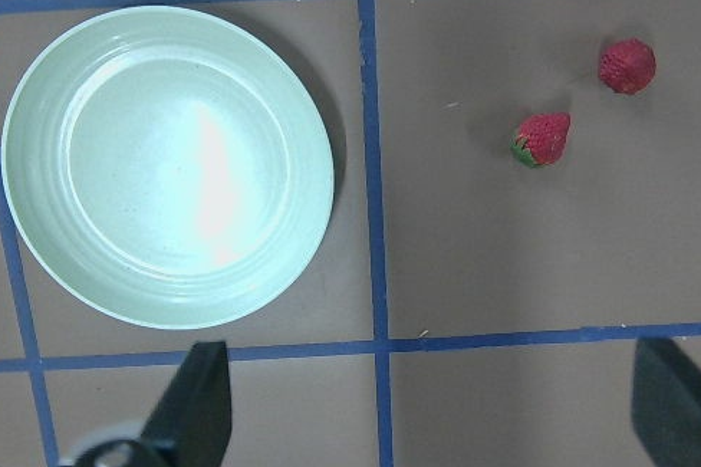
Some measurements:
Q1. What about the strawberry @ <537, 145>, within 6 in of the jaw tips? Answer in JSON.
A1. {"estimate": false}

